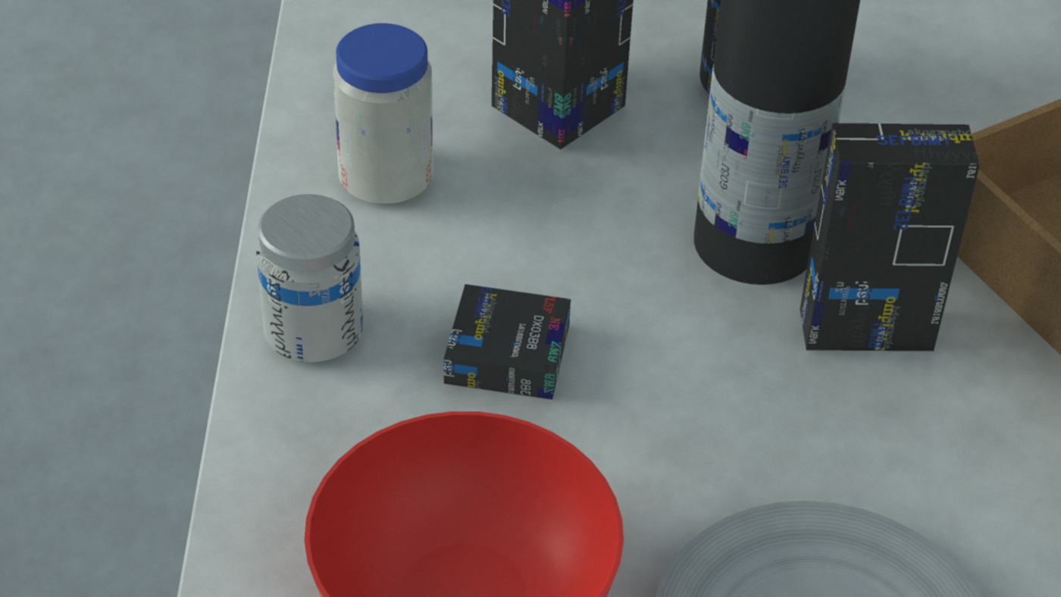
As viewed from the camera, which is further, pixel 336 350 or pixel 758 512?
pixel 336 350

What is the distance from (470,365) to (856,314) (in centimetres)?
26.0

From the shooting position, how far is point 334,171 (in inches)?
57.58

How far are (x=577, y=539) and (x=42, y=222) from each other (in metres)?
1.72

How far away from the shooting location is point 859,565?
1208 millimetres

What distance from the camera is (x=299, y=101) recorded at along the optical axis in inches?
59.79

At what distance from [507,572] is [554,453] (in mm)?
77

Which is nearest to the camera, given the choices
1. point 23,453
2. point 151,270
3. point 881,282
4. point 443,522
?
point 443,522

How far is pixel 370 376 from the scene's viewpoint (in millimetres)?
1318

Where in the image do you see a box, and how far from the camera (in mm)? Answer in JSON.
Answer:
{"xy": [887, 235], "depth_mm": 1270}

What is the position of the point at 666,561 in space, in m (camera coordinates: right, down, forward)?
(0.083, 0.161, 1.216)

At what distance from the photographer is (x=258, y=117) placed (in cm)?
292.0

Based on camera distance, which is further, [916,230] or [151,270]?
[151,270]

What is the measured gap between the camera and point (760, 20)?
4.058 ft

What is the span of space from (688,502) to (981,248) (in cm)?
30.4

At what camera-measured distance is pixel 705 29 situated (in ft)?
4.94

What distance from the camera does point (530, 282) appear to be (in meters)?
1.39

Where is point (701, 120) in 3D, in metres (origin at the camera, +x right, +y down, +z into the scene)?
(0.131, -0.136, 1.515)
